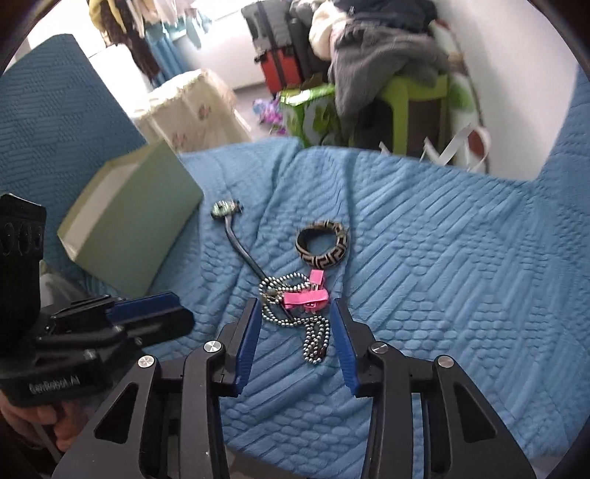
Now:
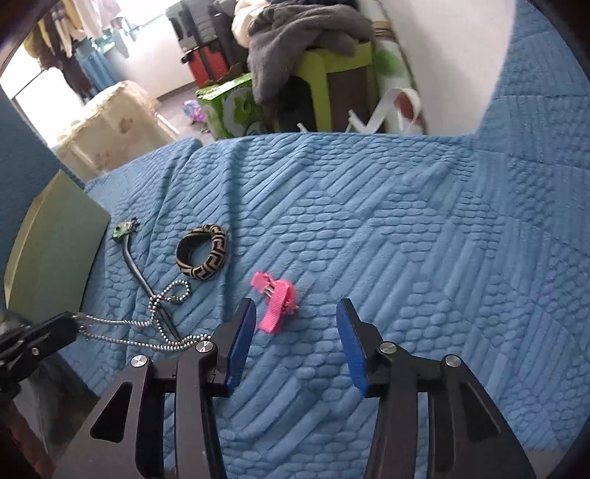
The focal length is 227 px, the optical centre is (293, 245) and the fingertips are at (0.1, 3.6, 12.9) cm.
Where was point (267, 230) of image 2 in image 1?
[380, 235]
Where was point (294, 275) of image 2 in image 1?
[402, 275]
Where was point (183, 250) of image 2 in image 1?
[303, 239]
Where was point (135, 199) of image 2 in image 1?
[234, 184]
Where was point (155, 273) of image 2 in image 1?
[265, 255]
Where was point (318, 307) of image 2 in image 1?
[418, 302]
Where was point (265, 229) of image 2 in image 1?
[378, 234]
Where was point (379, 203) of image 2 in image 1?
[463, 228]
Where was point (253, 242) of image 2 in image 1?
[368, 243]
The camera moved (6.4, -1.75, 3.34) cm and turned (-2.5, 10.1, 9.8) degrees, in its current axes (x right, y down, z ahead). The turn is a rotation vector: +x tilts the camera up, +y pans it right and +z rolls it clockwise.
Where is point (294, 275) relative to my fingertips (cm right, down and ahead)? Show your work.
Match in image 1: (402, 275)
Lens distortion: too large to triangulate
Depth ≈ 16.4 cm
Right of the camera = (x - centre x) · depth / focal length = (294 - 293) · 16.4 / 227 = 0.1 cm
Down from the camera = (y - centre y) · depth / focal length = (275 - 245) · 16.4 / 227 = 2.2 cm
From the fingertips = (right, down, depth) - fingertips = (0.1, 2.2, 16.4) - (0.1, 3.6, 12.9) = (0.0, -1.4, 3.5) cm
Would the fingertips close on that exact spot? no
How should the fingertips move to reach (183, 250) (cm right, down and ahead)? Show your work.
Match in image 1: (303, 239)
Lens distortion: too large to triangulate
Depth ≈ 17.9 cm
Right of the camera ≈ -9.5 cm
Down from the camera ≈ 0.4 cm
From the fingertips = (right, down, depth) - fingertips = (-9.5, 0.4, 17.9) - (0.1, 3.6, 12.9) = (-9.6, -3.2, 5.0) cm
Would the fingertips close on that exact spot? no
